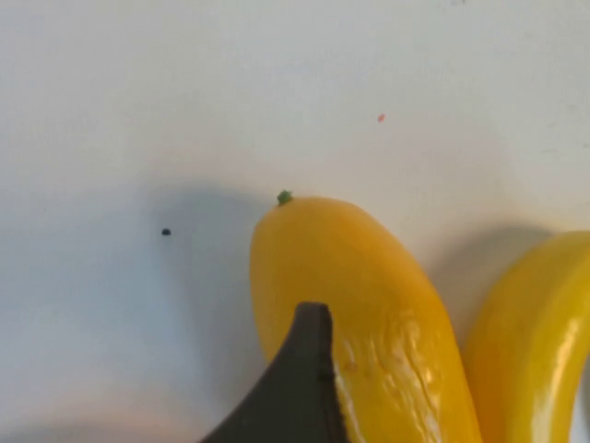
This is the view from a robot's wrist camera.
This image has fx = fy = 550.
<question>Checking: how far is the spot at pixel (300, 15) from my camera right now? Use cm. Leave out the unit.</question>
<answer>23.0</answer>
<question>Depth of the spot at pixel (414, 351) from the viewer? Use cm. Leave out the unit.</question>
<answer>14.4</answer>
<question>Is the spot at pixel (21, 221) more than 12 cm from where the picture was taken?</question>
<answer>Yes.</answer>
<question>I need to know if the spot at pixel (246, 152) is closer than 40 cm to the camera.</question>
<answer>Yes.</answer>
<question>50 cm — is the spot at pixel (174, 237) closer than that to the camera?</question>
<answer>Yes.</answer>
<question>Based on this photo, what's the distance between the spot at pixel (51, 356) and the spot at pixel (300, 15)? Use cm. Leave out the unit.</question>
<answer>16.5</answer>
